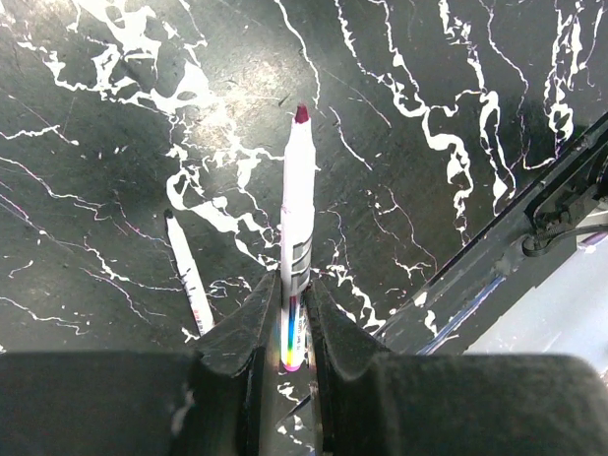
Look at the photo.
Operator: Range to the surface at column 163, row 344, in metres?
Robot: Roughly 0.241 metres.
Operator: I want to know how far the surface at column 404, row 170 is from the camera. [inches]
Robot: Roughly 10.6 inches.
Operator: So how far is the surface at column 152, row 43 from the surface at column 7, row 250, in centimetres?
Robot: Roughly 12.0 centimetres.
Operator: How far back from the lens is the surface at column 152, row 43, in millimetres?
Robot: Roughly 173 millimetres.
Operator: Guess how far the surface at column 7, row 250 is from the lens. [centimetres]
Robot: Roughly 18.1 centimetres.
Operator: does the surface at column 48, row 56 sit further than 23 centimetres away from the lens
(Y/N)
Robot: N.
